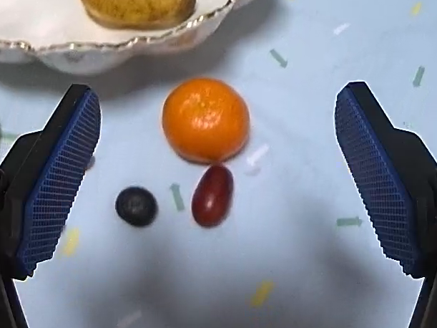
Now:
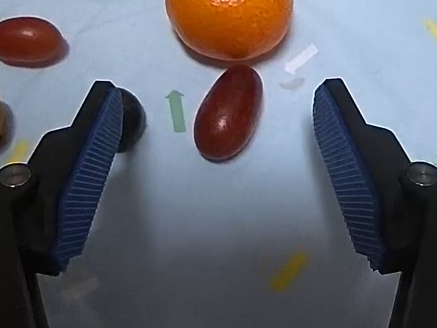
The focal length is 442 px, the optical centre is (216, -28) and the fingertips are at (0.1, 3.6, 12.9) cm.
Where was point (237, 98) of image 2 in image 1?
[217, 187]
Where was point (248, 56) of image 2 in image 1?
[221, 158]
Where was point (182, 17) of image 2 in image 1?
[176, 139]
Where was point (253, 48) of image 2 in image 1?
[224, 153]
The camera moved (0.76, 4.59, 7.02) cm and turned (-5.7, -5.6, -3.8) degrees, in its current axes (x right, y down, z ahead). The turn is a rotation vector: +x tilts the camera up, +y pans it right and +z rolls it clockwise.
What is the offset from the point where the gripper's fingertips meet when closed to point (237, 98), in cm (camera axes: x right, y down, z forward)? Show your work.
In image 1: (217, 187)
Lens distortion: too large to triangulate
Estimated depth: about 13.4 cm
Right of the camera = (x - centre x) * depth / focal length = (237 - 216) * 13.4 / 442 = 0.6 cm
Down from the camera = (y - centre y) * depth / focal length = (98 - (-28)) * 13.4 / 442 = 3.8 cm
From the fingertips = (right, down, depth) - fingertips = (0.6, 3.8, 13.4) - (0.1, 3.6, 12.9) = (0.5, 0.2, 0.5) cm
Between the fingers? yes
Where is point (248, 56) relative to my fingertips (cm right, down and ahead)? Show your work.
In image 1: (221, 158)
Lens distortion: too large to triangulate
Estimated depth: about 14.8 cm
Right of the camera = (x - centre x) * depth / focal length = (248 - 216) * 14.8 / 442 = 1.1 cm
Down from the camera = (y - centre y) * depth / focal length = (56 - (-28)) * 14.8 / 442 = 2.8 cm
From the fingertips = (right, down, depth) - fingertips = (1.1, 2.8, 14.8) - (0.1, 3.6, 12.9) = (1.0, -0.8, 1.9) cm
Between the fingers? no
